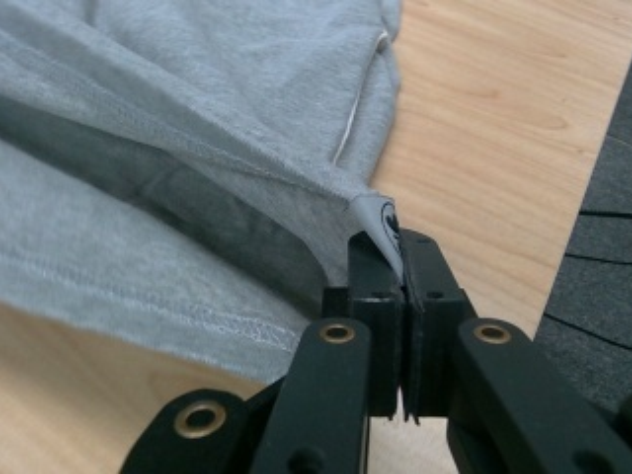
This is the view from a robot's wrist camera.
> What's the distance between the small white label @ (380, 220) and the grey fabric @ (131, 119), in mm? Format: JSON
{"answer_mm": 132}
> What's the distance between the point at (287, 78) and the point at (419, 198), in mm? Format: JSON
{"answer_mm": 94}
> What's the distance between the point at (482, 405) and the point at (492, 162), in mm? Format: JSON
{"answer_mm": 185}
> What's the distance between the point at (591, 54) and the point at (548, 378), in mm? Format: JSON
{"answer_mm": 292}
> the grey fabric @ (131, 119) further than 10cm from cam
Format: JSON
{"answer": true}
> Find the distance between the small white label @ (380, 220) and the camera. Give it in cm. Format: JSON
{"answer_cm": 10.1}
